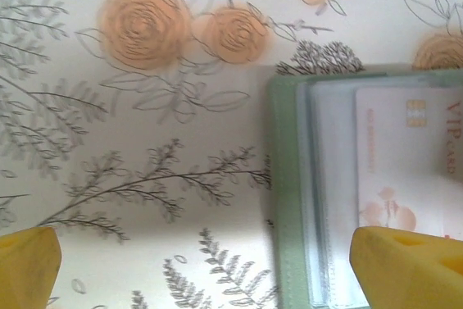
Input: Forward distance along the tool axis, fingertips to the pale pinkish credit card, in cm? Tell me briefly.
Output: 6.2 centimetres in the pointing direction.
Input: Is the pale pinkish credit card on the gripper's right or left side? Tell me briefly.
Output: Right, as far as I can tell.
